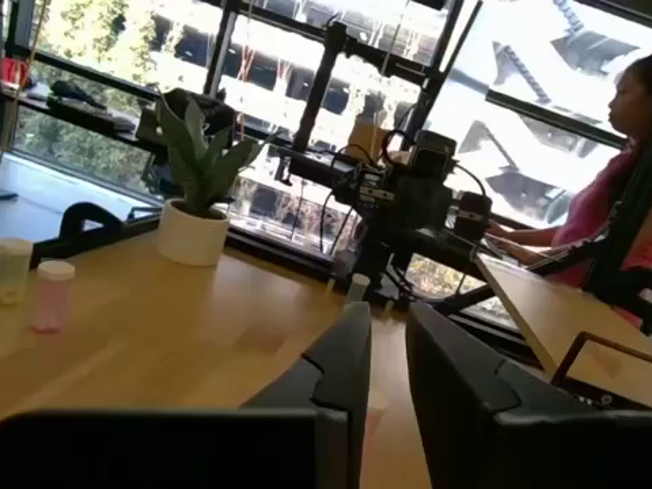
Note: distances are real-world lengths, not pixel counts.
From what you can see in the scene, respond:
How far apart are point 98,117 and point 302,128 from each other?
1203 mm

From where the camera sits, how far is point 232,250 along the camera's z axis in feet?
2.56

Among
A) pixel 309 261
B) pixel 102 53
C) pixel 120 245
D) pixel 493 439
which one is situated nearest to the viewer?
pixel 493 439

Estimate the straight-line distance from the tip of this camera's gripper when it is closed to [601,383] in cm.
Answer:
28.3

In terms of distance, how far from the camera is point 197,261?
0.67 m

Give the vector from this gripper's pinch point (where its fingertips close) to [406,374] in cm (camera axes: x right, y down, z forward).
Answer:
(8.7, 14.4, 44.1)

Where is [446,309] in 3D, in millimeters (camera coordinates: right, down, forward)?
(212, 114, 763)

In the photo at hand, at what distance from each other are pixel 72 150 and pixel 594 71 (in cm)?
262.4

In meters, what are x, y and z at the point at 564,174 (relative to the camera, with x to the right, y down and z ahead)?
(0.951, -0.279, 1.697)

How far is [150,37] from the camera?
218.1cm

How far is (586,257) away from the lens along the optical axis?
70.0 centimetres

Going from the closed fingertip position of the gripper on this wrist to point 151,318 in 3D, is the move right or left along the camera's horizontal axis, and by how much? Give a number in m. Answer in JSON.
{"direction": "left", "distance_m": 0.206}

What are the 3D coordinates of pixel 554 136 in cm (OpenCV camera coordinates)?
(90.0, -42.5, 167.7)

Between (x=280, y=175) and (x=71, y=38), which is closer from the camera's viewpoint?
(x=280, y=175)

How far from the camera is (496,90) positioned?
168.3cm

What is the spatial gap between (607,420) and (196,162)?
0.63 m

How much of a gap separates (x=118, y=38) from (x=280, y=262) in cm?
201.5

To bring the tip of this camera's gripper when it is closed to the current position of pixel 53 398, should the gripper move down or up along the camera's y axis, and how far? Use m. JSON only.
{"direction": "down", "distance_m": 0.096}

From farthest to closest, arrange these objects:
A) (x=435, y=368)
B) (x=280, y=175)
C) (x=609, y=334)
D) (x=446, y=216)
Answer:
1. (x=280, y=175)
2. (x=446, y=216)
3. (x=609, y=334)
4. (x=435, y=368)

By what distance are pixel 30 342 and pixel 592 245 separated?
759 millimetres

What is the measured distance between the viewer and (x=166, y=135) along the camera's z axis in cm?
61.9

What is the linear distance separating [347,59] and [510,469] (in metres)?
1.45

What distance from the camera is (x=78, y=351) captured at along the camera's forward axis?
0.40 metres

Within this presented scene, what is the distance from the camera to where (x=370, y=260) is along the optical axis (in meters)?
0.75

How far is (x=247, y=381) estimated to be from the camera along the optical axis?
43.6cm

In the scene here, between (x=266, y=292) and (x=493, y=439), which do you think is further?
(x=266, y=292)
